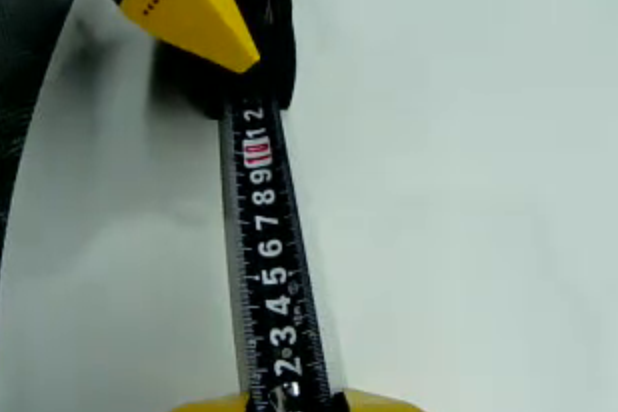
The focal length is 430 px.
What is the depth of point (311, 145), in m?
0.173
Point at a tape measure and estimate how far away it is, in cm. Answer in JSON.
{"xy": [279, 335], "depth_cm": 12.2}
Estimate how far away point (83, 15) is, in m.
0.237
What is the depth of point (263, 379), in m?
0.114
